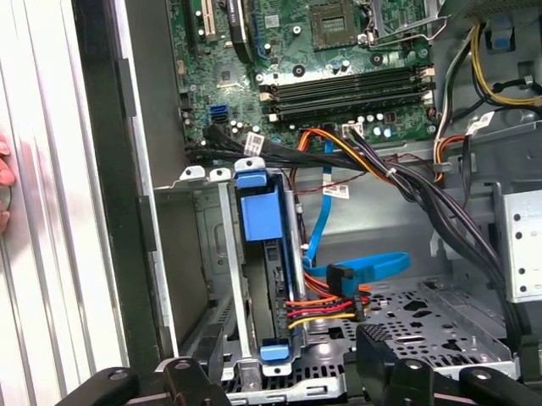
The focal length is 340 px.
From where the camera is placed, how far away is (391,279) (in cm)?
35.2

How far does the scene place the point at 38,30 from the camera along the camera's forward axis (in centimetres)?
36.0

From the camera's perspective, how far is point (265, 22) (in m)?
0.324

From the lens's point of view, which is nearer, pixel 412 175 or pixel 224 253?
pixel 412 175

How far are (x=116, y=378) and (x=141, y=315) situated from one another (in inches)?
3.67

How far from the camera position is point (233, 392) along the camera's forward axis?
19.4cm

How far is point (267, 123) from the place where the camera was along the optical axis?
329mm

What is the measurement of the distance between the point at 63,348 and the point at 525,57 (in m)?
0.574

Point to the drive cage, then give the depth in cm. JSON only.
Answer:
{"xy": [199, 253], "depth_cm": 34.6}

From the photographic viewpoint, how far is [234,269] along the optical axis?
0.201 m

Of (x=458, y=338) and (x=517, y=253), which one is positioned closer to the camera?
(x=517, y=253)

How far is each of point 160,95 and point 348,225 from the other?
8.55 inches

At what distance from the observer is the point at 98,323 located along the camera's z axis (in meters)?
0.377

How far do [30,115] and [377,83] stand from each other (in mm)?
370

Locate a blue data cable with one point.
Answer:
[373, 266]

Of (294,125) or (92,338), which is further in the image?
(92,338)

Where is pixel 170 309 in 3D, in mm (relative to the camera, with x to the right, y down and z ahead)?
(-56, 59, 192)

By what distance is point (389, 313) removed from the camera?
0.960ft

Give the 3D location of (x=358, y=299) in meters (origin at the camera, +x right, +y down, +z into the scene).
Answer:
(0.055, 0.057, 0.207)
